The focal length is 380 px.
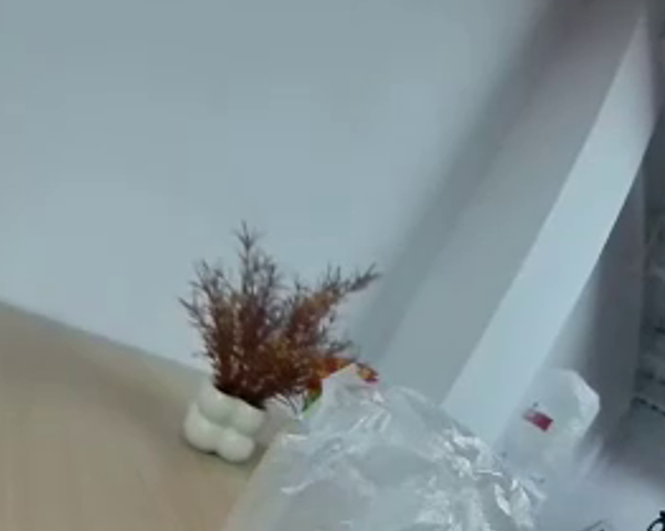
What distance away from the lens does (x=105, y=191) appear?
2.026ft

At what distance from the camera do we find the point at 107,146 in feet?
1.996

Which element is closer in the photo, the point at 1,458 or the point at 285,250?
the point at 1,458

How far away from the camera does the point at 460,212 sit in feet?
3.868

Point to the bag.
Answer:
(402, 489)

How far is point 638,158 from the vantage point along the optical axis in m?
1.415

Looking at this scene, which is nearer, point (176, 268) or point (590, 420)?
point (176, 268)

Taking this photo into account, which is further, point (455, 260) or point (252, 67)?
point (455, 260)

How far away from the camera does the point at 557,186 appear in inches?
40.78

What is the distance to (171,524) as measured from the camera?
25.7cm

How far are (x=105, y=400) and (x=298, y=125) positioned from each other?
630 millimetres

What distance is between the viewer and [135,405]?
0.449 metres

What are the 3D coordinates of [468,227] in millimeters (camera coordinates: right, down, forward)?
(399, -125, 1140)

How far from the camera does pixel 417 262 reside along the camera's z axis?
1118 millimetres

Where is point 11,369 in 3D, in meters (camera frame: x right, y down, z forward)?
(-0.366, 0.091, 0.355)

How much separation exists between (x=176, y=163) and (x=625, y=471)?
5569 mm

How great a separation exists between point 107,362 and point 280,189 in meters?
0.472

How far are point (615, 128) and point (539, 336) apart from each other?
778 millimetres
